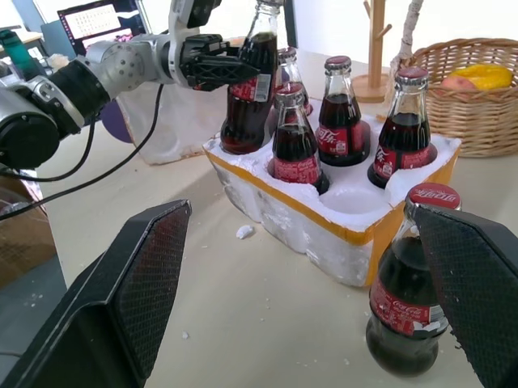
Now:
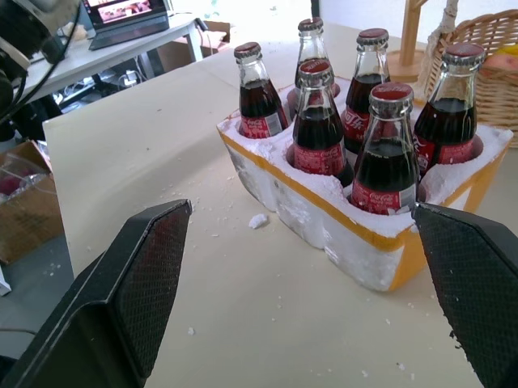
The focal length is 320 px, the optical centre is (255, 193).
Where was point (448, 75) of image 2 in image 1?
[402, 94]
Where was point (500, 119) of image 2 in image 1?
[455, 131]
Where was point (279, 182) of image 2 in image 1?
[262, 192]
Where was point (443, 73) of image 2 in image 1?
[397, 92]
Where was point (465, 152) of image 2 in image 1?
[422, 158]
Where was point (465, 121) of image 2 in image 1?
[420, 132]
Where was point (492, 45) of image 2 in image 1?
[446, 69]
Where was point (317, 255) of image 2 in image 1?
[300, 259]
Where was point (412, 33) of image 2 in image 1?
[377, 59]
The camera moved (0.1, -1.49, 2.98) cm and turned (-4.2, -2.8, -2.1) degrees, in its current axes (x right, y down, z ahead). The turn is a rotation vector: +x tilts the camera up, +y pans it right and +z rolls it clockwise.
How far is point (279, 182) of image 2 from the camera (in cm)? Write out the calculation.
In image 1: (262, 192)
Lens distortion: small
Without the rotation = (262, 192) rotated by (4.2, 2.8, 2.1) degrees = (278, 169)
Shift in y = 169 - 182 = -13 px
Pixels from centre = 169 - 193 = -24 px
Depth = (focal length * move down - pixels from centre * move ahead) / shift = (320 * (-1.49) - (-24) * 2.98) / (-13) = (-476.8 - (-71.52)) / (-13) = -405.28 / (-13) = 31.2 cm
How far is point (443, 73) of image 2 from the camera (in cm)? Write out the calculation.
In image 1: (397, 92)
Lens distortion: small
Without the rotation = (397, 92) rotated by (4.2, 2.8, 2.1) degrees = (424, 69)
Shift in x = 424 - 443 = -19 px
Pixels from centre = 424 - 255 = 169 px
Depth = (focal length * move right - pixels from centre * move ahead) / shift = (320 * 0.1 - 169 * 2.98) / (-19) = (32 - 503.62) / (-19) = -471.62 / (-19) = 24.8 cm
